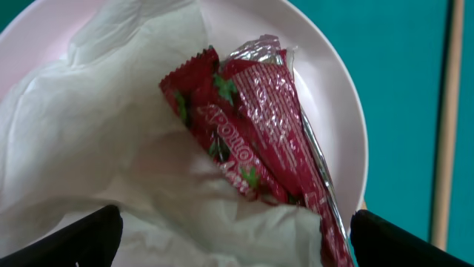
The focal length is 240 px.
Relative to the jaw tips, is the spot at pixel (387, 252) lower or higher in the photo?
lower
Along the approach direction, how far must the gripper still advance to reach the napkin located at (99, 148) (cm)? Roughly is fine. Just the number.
3
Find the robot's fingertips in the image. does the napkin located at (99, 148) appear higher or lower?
higher
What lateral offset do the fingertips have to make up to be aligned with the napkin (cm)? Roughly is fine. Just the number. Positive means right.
-7
